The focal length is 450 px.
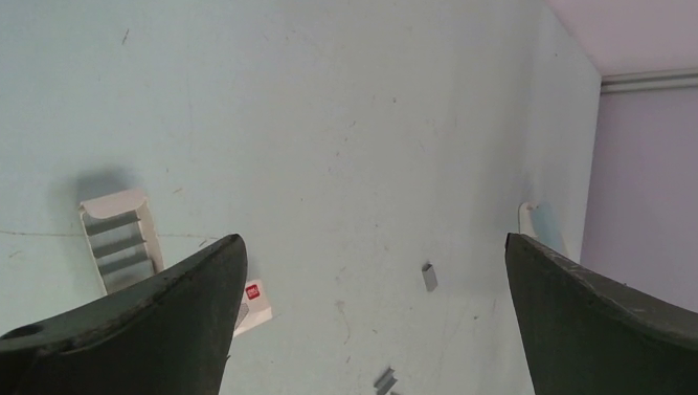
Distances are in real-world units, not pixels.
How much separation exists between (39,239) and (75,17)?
0.372 feet

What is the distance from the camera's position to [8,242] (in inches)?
8.83

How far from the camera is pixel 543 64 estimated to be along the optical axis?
2.090ft

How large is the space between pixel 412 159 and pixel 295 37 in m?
0.168

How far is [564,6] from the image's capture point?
0.637 metres

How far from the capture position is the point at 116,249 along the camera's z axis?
9.68 inches

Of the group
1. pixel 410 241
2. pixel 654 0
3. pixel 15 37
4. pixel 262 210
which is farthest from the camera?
pixel 654 0

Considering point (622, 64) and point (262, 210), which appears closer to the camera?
point (262, 210)

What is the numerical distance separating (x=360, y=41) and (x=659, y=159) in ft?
2.275

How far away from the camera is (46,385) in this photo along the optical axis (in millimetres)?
64

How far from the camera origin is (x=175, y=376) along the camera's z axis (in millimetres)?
101

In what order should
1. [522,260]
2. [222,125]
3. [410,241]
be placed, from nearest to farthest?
1. [522,260]
2. [222,125]
3. [410,241]

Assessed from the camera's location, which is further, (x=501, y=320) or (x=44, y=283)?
(x=501, y=320)

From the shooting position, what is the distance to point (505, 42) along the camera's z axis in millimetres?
551

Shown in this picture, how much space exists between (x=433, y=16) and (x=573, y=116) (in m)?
0.422

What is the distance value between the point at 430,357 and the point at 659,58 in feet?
2.165

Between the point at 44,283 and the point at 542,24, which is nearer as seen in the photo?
the point at 44,283

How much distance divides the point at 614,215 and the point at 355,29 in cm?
69.3

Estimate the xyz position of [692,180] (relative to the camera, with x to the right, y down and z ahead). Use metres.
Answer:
(0.601, -0.029, 0.741)

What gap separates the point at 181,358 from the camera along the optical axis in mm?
104

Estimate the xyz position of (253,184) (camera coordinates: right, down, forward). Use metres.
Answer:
(-0.065, -0.009, 0.316)

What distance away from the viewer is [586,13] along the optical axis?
643mm

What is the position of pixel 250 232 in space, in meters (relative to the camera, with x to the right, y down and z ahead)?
(-0.067, 0.024, 0.317)
